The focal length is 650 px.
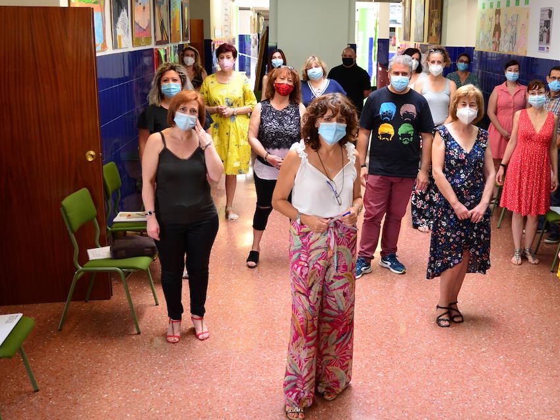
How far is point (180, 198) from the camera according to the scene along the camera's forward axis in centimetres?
395

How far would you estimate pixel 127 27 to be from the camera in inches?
268

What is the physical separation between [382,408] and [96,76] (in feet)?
9.57

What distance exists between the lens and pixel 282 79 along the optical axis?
17.2ft

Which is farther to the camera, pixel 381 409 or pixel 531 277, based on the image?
pixel 531 277

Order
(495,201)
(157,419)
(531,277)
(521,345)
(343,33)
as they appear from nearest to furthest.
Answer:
(157,419) < (521,345) < (531,277) < (495,201) < (343,33)

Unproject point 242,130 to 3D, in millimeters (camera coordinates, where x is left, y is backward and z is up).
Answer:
(368, -6592, 800)

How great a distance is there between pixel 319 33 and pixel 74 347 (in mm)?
10232

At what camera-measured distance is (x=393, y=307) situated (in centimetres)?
482

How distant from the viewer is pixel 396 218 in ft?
17.6

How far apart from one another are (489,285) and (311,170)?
8.79 ft

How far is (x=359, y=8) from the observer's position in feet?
90.1

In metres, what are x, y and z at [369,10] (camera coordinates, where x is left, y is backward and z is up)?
(-3.85, -27.83, 8.61)

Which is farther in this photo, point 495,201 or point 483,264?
point 495,201

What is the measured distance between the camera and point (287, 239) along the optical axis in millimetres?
6393

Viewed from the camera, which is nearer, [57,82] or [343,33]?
[57,82]

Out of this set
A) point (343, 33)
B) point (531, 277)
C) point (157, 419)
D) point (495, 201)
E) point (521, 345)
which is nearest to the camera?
point (157, 419)

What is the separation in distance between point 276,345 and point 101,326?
1.23 m

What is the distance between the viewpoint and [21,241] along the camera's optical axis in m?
4.85

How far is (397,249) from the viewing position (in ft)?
19.4

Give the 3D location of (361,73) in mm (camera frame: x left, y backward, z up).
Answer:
(-1114, -8772, 1856)

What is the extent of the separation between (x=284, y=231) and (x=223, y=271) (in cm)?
133

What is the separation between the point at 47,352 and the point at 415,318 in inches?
96.3
